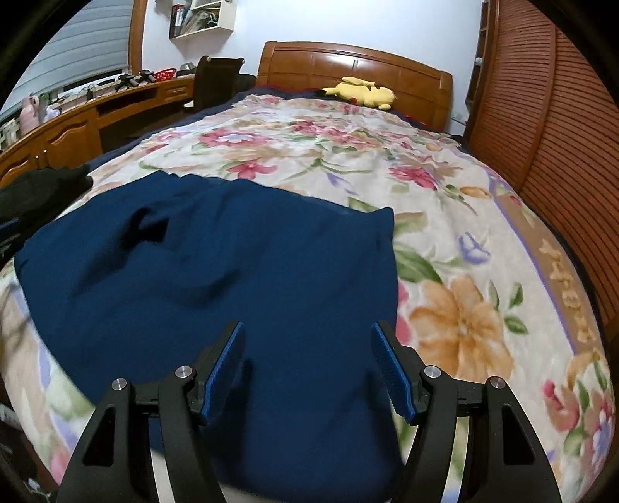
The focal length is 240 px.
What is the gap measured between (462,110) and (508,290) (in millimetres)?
1989

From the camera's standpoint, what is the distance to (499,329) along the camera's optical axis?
7.09 inches

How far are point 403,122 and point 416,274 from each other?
127.9 cm

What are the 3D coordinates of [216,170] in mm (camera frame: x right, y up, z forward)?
(-172, 168, 413)

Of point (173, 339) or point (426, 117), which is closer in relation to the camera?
point (173, 339)

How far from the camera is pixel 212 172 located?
408 millimetres

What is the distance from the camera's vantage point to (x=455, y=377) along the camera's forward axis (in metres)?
0.144

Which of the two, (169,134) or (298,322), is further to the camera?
(169,134)

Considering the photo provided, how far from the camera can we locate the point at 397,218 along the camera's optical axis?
1.003 feet

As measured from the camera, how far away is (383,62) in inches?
56.17

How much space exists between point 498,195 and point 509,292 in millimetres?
311

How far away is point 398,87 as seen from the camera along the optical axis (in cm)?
150.0

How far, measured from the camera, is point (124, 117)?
3.281 ft

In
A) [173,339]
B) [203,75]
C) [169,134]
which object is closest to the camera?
[173,339]

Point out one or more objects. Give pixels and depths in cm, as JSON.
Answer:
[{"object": "floral blanket", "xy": [445, 231], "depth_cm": 29.4}]

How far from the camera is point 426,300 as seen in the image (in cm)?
19.9

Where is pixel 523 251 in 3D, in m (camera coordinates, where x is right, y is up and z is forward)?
(0.331, 0.017, 0.278)

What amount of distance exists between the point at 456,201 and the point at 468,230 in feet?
0.301
